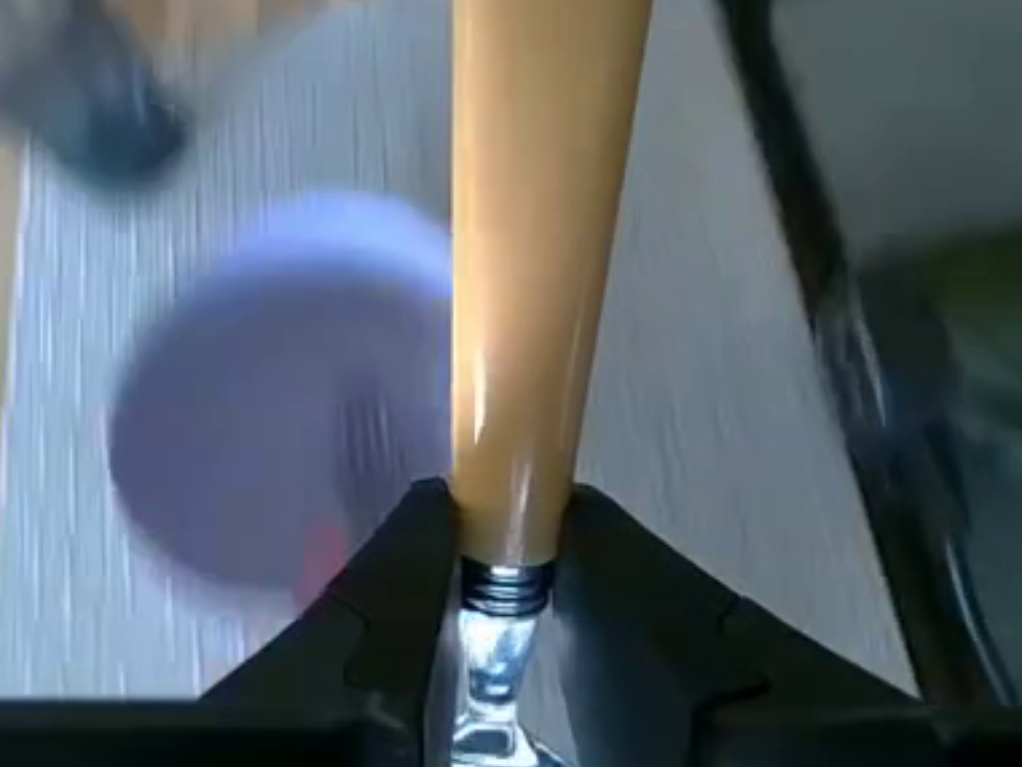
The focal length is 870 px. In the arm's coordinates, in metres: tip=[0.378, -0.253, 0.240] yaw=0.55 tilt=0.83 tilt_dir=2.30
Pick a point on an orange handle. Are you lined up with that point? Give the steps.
Orange handle: pixel (545, 183)
Going straight down, the gripper lands at: (519, 533)
Gap right in the image ≈ 0.008 m
Gap up in the image ≈ 0.022 m
Image right, in the arm's axes = (cos(yaw), sin(yaw)) = (cos(0.55), sin(0.55)) = (0.853, 0.523)
Image up, in the arm's axes = (-sin(yaw), cos(yaw)) = (-0.523, 0.853)
Move = gap right × image right + gap up × image up = 0.008 × (0.853, 0.523) + 0.022 × (-0.523, 0.853) = (-0.005, 0.023) m
Target = tip + move = (0.378, -0.253) + (-0.005, 0.023) = (0.373, -0.230) m
Distance to move = √((-0.005)² + 0.023²) = 0.024 m
Lined up (within 0.02 m)? 0.024 ≥ 0.02, so no
